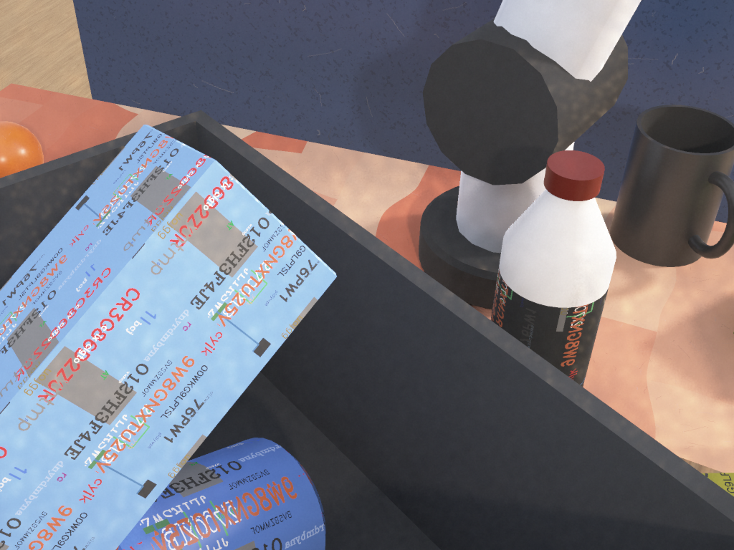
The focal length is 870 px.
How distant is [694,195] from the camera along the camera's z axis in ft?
2.103

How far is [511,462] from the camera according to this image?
1.274 feet

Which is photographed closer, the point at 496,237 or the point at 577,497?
the point at 577,497

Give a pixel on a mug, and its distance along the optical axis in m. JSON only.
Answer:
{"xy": [675, 187], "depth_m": 0.639}

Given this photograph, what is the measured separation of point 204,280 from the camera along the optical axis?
29.7 centimetres

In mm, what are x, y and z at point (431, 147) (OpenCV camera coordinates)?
(71, -140, 947)

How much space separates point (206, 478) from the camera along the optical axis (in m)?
0.401

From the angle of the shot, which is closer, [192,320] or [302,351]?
[192,320]

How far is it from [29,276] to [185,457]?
3.43 inches

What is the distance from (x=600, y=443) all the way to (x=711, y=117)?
0.422m

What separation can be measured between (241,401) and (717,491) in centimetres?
32.5

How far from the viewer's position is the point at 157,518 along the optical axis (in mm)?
372

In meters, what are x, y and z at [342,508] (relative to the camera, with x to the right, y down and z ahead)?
(-0.014, 0.134, 0.496)

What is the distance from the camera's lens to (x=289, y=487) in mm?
414

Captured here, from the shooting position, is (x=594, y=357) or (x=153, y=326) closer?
(x=153, y=326)

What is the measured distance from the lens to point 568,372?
0.513 meters

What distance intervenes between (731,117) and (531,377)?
0.578m

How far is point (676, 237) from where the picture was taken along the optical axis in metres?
0.665
